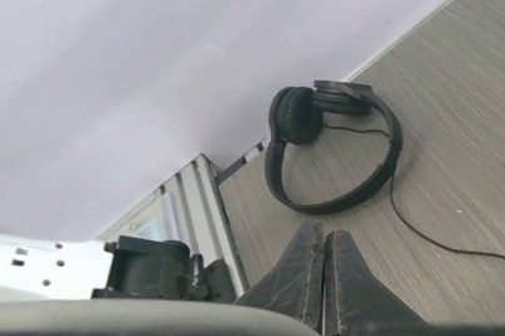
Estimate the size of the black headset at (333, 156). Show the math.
True size: about 14.6 cm
Edges: (329, 213), (339, 81)
Apparent size = sqrt((339 - 329)^2 + (213 - 81)^2) = 132 px
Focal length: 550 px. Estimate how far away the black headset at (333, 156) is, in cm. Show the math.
Distance from the camera = focal length * true size / apparent size = 550 * 14.6 / 132 = 60.8 cm
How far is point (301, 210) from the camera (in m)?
0.579
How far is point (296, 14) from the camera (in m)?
0.706
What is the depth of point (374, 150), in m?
0.590
